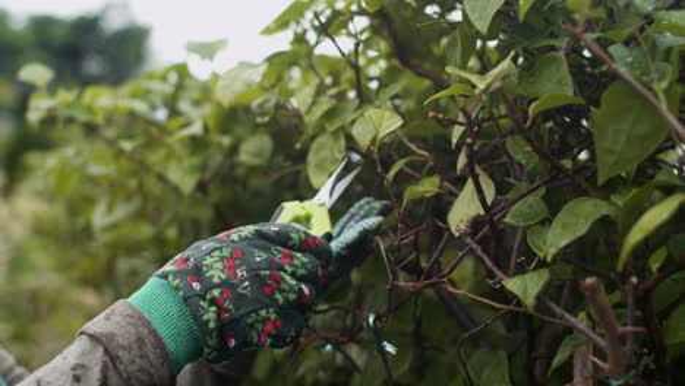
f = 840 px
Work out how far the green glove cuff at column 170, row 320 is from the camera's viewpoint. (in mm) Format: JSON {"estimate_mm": 696}
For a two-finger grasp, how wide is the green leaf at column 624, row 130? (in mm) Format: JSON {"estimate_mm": 66}
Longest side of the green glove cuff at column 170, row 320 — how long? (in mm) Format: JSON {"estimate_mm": 75}
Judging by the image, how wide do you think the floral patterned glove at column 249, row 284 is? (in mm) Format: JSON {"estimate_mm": 103}
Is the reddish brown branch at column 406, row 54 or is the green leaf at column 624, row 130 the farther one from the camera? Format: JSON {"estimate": "reddish brown branch"}
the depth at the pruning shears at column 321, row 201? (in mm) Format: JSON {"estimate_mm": 765}
